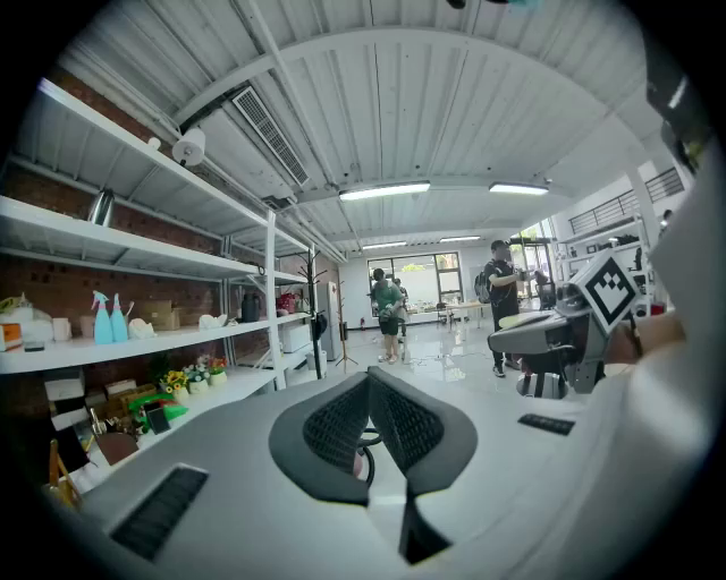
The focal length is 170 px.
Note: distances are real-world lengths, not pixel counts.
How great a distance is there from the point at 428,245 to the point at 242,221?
16.952 feet

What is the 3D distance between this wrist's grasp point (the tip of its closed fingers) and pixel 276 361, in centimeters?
148.8

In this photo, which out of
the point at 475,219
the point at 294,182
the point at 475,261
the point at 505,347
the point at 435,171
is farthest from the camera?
the point at 475,261

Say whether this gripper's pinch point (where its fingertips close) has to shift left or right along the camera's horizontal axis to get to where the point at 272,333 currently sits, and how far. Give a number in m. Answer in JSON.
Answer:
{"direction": "left", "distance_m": 0.783}

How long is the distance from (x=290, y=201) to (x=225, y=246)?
3.646ft

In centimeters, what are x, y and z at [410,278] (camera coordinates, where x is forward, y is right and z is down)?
(537.2, 138.7, -34.8)

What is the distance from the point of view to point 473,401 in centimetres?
128.5

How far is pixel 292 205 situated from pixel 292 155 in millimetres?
807

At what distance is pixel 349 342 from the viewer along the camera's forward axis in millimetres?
4334

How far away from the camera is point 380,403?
0.304 feet

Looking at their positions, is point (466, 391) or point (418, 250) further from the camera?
point (418, 250)

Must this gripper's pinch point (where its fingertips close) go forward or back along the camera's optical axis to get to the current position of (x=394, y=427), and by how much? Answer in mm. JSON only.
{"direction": "back", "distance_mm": 30}

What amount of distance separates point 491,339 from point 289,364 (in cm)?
169.0

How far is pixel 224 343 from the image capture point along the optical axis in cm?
131.1

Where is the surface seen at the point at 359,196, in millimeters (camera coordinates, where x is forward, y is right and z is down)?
(2088, -102, -1220)

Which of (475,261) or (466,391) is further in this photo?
(475,261)

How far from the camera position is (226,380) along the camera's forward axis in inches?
37.68

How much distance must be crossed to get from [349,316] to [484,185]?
4884 millimetres

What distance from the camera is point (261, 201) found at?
186.0 centimetres

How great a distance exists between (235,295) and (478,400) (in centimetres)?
268.1

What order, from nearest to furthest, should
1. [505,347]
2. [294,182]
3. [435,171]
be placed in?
[505,347] < [294,182] < [435,171]

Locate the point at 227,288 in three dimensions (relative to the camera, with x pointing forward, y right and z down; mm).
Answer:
(1426, -1384, -6)

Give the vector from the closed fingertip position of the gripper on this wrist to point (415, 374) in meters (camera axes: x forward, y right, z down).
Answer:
(2.071, 0.671, 1.137)

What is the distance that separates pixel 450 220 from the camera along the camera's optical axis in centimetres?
397.8

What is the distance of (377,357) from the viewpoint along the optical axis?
3111 millimetres

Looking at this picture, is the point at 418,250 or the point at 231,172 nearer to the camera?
the point at 231,172

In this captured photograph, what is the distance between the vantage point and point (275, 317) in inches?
52.90
